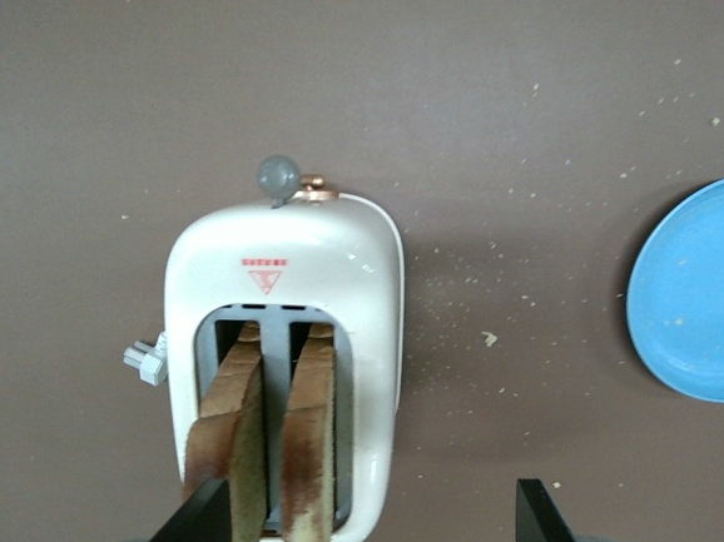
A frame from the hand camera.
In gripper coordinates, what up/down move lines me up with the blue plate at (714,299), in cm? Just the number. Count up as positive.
4.5

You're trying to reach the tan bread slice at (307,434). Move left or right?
left

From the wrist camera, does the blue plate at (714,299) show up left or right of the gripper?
right

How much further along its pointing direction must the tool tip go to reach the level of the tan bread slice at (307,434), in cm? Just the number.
4.7

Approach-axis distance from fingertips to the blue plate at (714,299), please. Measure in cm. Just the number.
25.9

